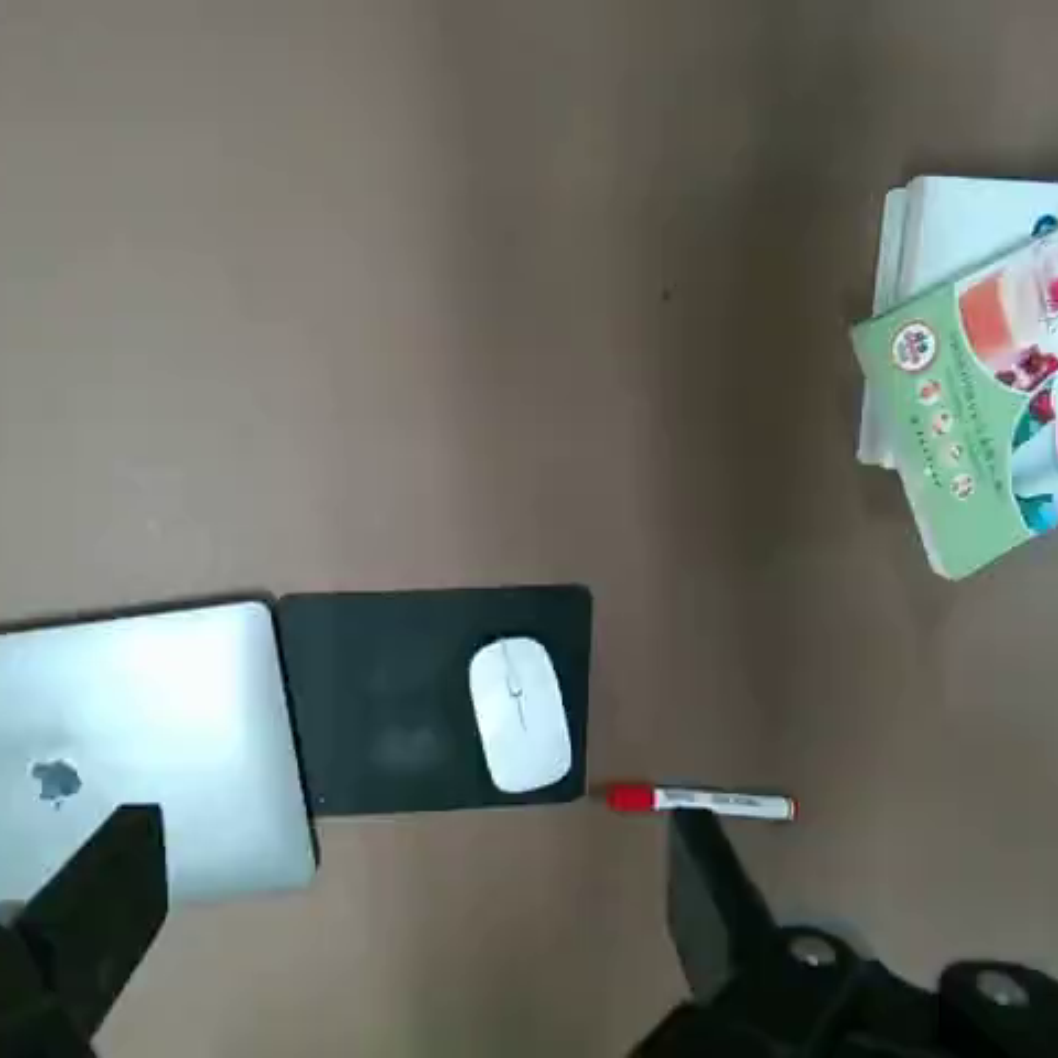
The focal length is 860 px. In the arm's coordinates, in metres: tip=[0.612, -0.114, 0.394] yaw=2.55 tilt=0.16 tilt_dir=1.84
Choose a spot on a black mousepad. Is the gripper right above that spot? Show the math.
Black mousepad: at (373, 660)
Going straight down, the gripper lands at: (388, 478)
Offset right in the image ≈ -0.013 m
Offset up in the image ≈ -0.121 m
Image right, in the arm's axes = (cos(yaw), sin(yaw)) = (cos(2.55), sin(2.55)) = (-0.830, 0.558)
Image up, in the arm's axes = (-sin(yaw), cos(yaw)) = (-0.558, -0.830)
Move = offset right × image right + offset up × image up = -0.013 × (-0.830, 0.558) + (-0.121) × (-0.558, -0.830) = (0.078, 0.093) m
Goal = tip + move = (0.612, -0.114) + (0.078, 0.093) = (0.690, -0.021) m
Distance to move = √(0.078² + 0.093²) = 0.121 m
Lined up (within 0.02 m)? 0.121 ≥ 0.02, so no
